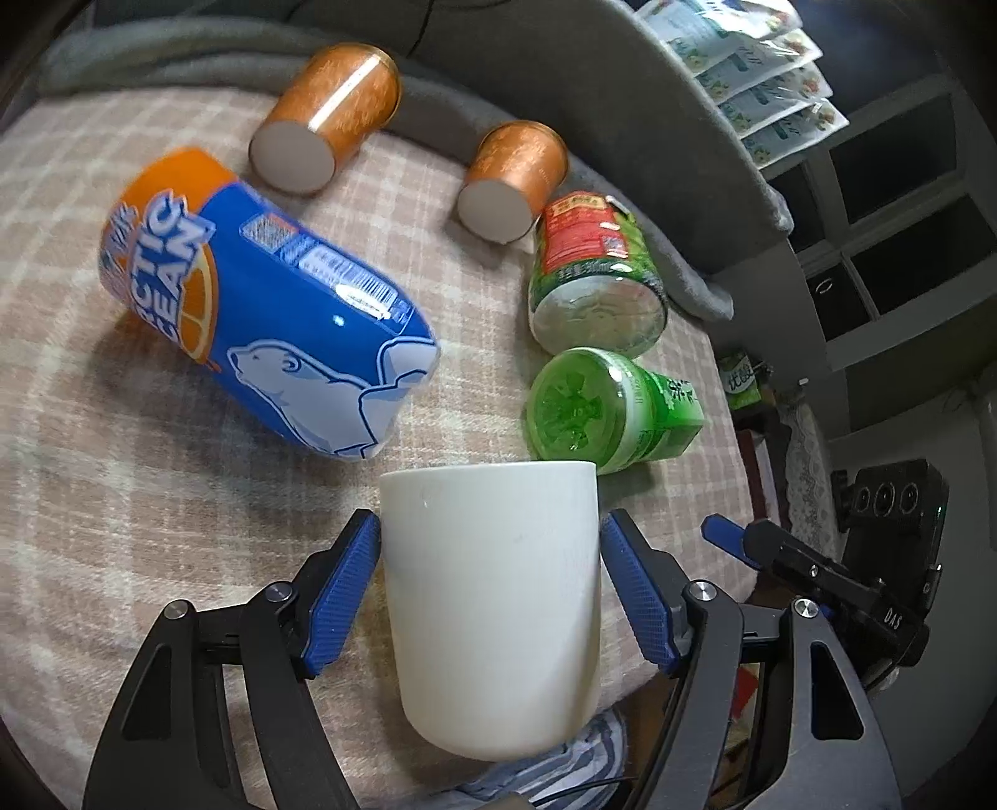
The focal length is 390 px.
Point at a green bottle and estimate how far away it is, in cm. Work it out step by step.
Location: (593, 406)
Edge pixels: (599, 473), (629, 360)
Size in pixels = √((629 - 599)² + (473 - 360)²) = 117 px
Actual size ≈ 5.6 cm
Distance from the camera = focal length · actual size / size in pixels = 390 · 5.6 / 117 = 18.7 cm
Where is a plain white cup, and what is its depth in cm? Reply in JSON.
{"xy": [490, 552], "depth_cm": 8.9}
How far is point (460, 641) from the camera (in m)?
0.09
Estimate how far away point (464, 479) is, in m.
0.09
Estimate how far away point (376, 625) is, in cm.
12.5
